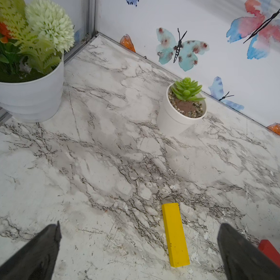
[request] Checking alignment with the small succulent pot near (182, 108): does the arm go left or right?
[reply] My answer: right.
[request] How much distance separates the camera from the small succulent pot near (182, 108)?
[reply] Approximately 32.9cm.
